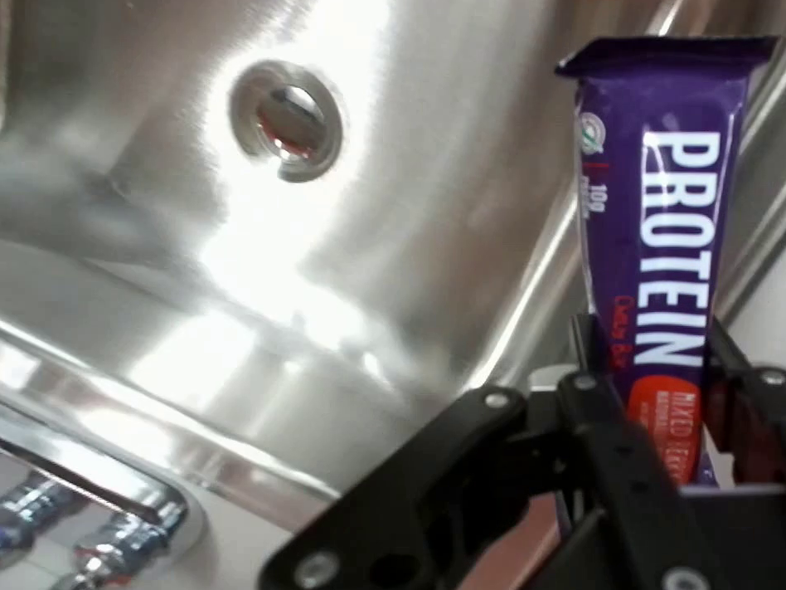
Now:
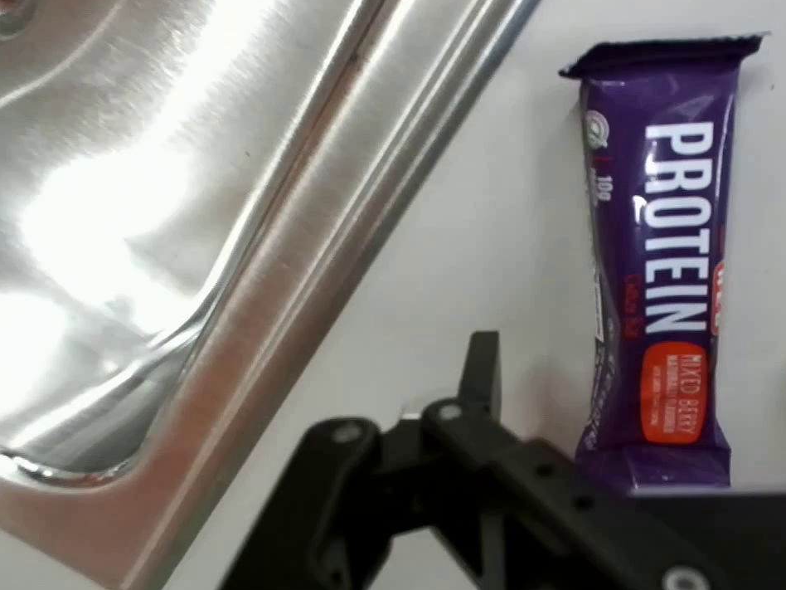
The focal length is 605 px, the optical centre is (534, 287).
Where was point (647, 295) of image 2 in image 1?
moved
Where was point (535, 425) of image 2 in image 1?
out of view
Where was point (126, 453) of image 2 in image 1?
hidden
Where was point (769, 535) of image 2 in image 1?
on the gripper
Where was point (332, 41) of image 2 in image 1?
hidden
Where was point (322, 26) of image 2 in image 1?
hidden
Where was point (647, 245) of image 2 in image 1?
moved
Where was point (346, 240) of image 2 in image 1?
hidden
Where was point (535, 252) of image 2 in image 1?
out of view
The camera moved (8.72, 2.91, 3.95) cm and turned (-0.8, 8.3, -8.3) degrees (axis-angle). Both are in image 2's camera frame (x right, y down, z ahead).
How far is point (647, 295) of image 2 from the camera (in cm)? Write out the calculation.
In image 1: it moved, so can't triangulate
Estimated depth: about 16.7 cm
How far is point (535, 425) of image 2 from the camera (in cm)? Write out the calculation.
In image 1: out of view, so can't triangulate
Estimated depth: about 21.1 cm
